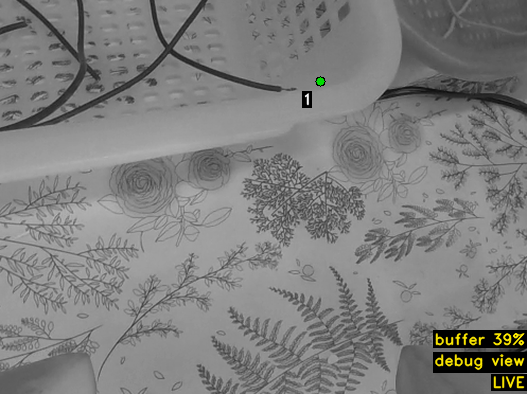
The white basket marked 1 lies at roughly 17.6 cm from the camera.
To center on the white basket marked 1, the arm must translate right.
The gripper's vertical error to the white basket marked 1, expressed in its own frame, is 4.8 cm up.
